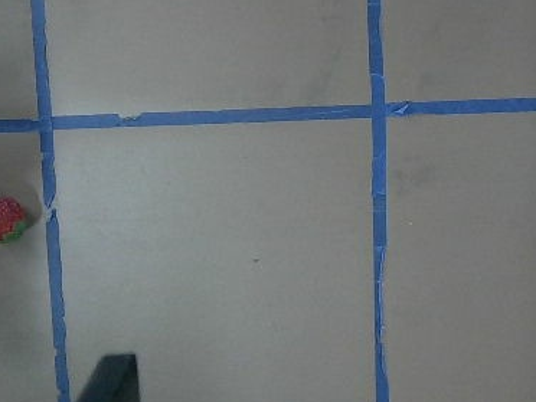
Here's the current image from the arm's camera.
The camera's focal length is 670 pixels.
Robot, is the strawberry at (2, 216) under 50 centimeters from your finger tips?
Yes
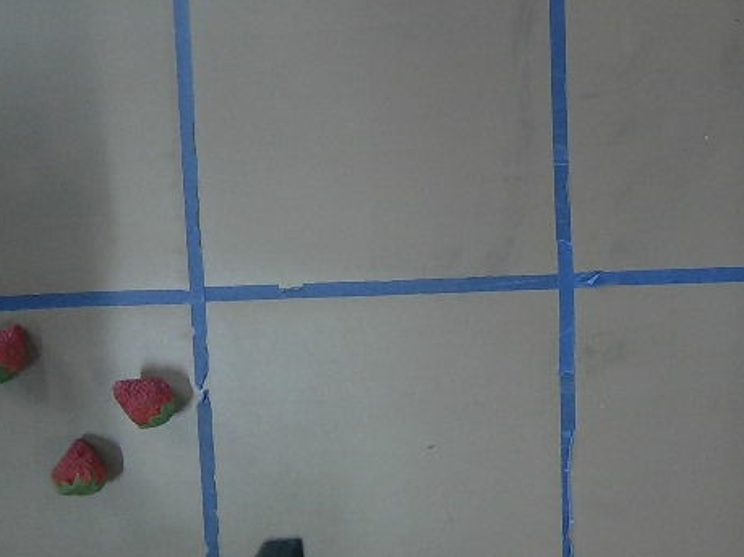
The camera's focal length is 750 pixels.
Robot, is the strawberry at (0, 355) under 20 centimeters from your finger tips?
No
